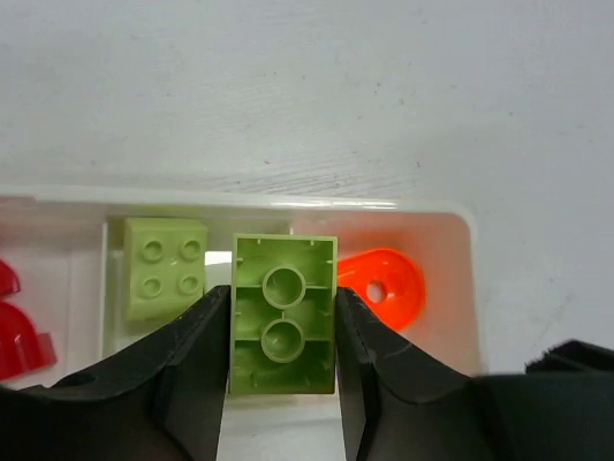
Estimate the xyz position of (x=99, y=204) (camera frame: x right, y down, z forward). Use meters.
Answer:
(-0.086, -0.011, 0.187)

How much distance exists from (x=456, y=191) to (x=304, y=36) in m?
0.142

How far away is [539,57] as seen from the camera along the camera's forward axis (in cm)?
34.0

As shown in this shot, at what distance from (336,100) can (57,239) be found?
18.2 centimetres

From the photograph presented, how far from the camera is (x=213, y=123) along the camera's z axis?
0.882 ft

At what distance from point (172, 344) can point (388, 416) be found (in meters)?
0.051

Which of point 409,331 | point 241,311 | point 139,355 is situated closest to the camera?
point 139,355

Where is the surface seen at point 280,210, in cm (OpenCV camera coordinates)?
(-1.2, -0.9, 20.6)

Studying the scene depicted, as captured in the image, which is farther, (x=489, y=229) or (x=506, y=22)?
(x=506, y=22)

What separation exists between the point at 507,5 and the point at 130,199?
31.4 cm

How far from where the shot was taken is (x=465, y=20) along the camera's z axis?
1.081 feet

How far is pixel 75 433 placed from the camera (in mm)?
48

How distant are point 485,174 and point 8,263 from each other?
0.952 feet

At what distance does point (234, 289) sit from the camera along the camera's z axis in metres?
0.136

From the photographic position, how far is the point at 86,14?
26.3cm

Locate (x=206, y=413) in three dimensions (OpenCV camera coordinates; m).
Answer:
(-0.024, 0.043, 0.105)

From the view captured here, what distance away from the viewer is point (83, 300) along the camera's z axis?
230mm

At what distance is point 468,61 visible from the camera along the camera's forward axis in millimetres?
323

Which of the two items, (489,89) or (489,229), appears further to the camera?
(489,89)

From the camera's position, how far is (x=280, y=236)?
0.460 feet

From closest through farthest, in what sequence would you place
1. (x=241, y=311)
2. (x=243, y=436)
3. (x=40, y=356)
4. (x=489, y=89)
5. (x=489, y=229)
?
(x=241, y=311) → (x=40, y=356) → (x=243, y=436) → (x=489, y=229) → (x=489, y=89)

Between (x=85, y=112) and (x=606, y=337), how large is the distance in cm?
36.4

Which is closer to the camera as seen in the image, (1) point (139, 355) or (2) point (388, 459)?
(2) point (388, 459)
